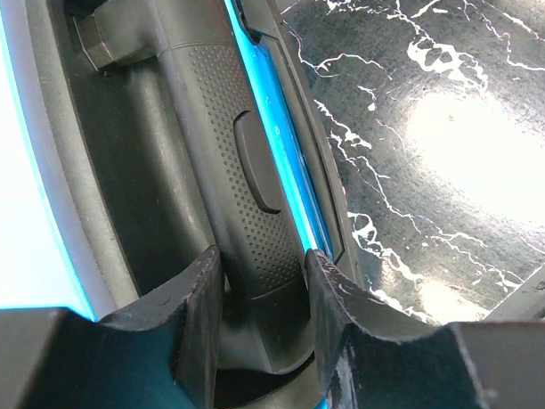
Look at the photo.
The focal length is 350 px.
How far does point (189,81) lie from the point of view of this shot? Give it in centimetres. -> ~12.9 centimetres
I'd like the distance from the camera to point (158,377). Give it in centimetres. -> ~5.9 centimetres
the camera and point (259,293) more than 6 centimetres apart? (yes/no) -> yes
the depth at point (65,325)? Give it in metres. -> ~0.036 metres
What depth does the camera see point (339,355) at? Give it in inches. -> ~3.2 inches
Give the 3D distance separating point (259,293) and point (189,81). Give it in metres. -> ~0.084 metres
